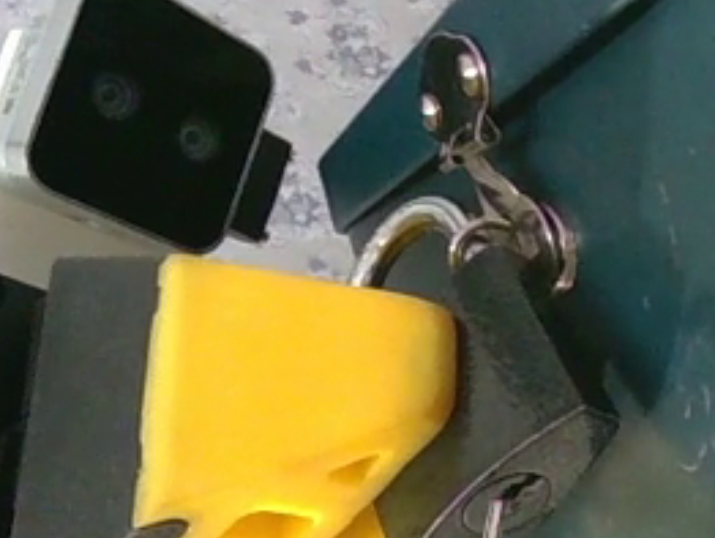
Point (443, 88) lies at roughly 5.4 inches from the camera.
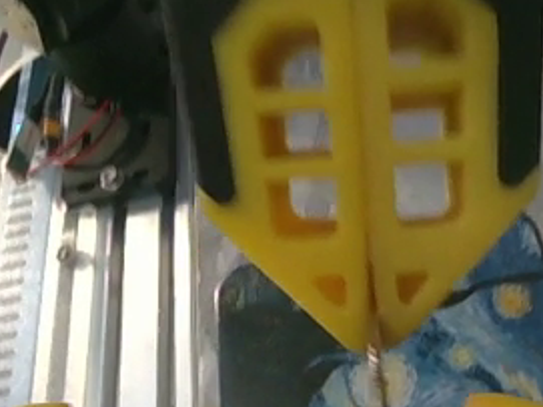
Point (267, 367) lies at roughly 11.7 inches from the camera.
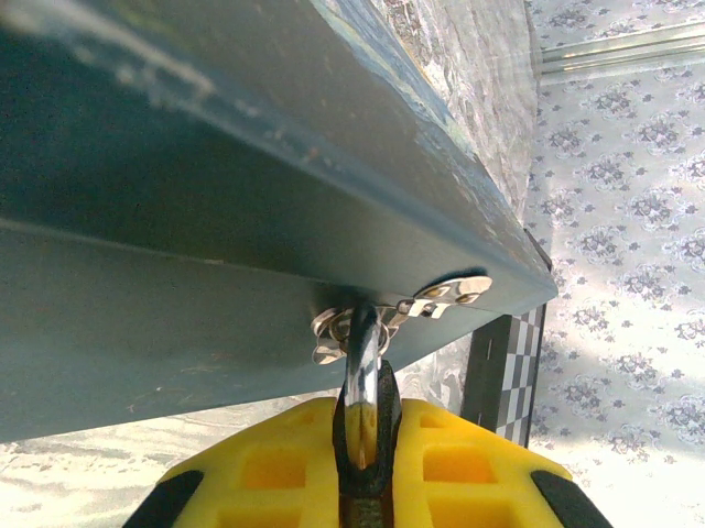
Point (456, 443) lies at roughly 2.8 inches from the camera.
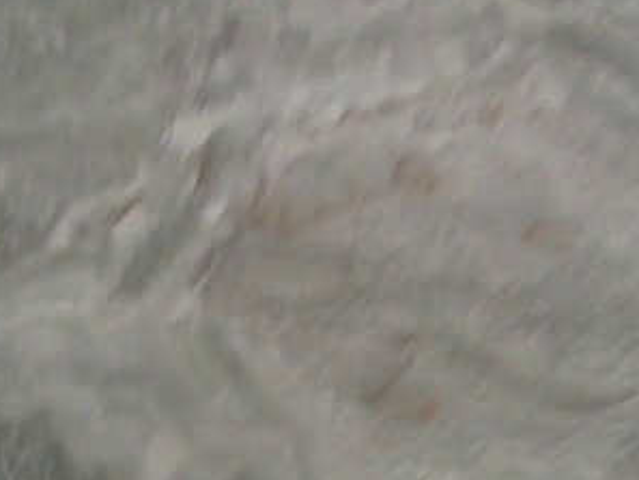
Point (41, 435) lies at roughly 8.8 inches from the camera.
